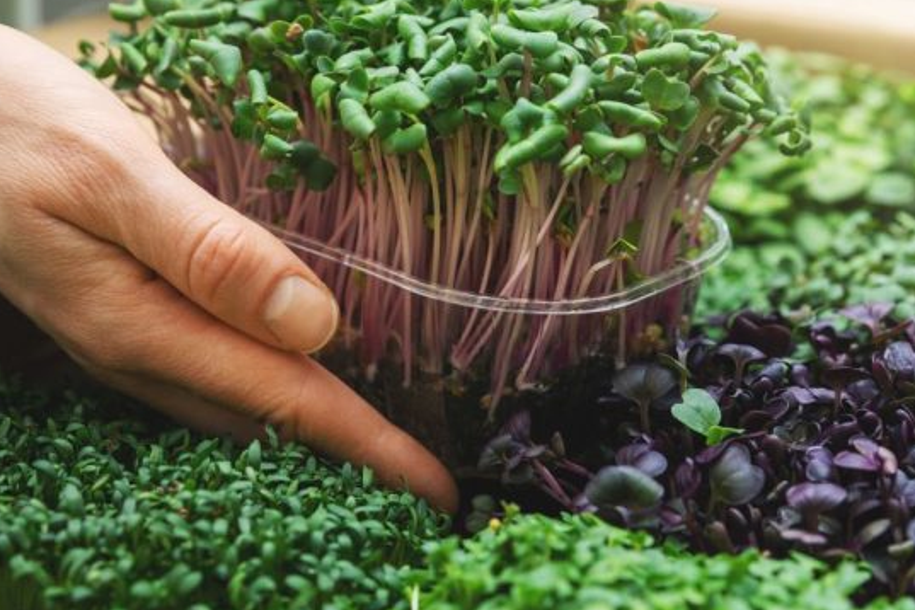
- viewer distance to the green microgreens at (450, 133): 12.6 inches
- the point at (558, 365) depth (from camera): 13.7 inches
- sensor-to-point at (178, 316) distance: 13.2 inches
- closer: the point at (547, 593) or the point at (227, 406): The point at (547, 593)
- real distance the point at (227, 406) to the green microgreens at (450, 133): 2.5 inches
